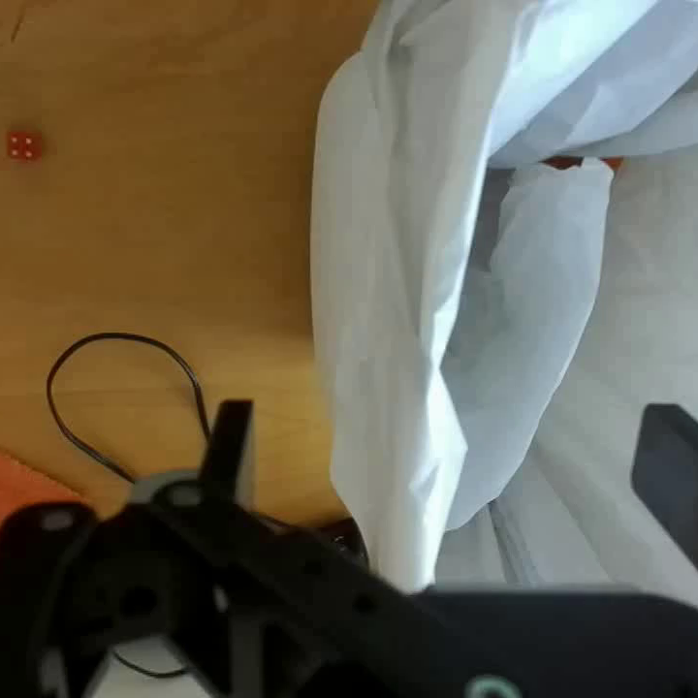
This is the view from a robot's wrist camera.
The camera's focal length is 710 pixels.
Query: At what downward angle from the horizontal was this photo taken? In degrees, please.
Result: 62 degrees
